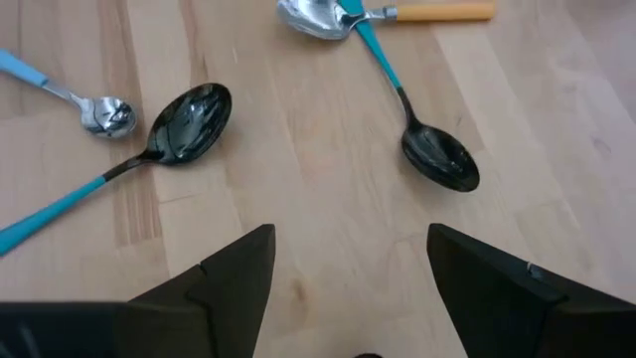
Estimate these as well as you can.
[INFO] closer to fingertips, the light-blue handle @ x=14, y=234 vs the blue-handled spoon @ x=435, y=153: blue-handled spoon
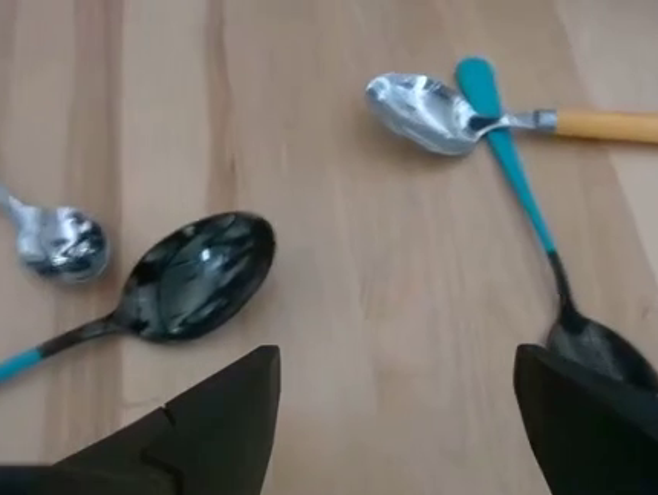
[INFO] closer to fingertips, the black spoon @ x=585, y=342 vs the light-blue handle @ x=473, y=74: black spoon
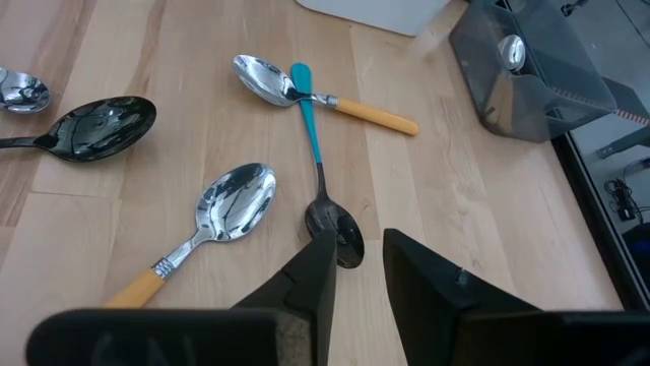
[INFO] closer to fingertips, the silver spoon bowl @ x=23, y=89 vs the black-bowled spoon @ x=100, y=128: black-bowled spoon
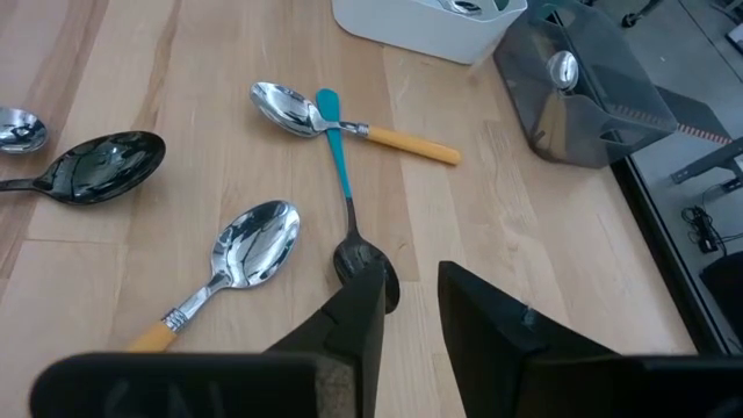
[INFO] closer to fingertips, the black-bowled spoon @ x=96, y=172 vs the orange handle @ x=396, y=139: black-bowled spoon
